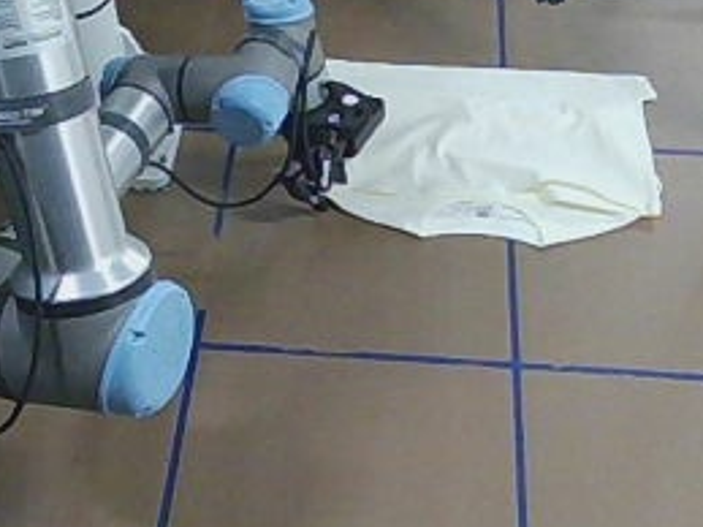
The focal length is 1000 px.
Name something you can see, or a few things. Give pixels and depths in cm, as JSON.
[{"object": "cream long-sleeve cat shirt", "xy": [530, 156], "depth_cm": 144.9}]
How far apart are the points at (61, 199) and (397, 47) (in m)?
0.974
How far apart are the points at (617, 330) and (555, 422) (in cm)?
16.8
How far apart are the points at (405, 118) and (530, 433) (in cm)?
54.5
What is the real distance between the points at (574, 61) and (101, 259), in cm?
105.1
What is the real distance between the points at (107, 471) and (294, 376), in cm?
25.0
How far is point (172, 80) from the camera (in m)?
1.100
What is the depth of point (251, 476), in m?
1.143
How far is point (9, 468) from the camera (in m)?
1.150
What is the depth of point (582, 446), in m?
1.169
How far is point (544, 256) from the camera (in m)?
1.342
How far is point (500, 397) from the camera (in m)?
1.212
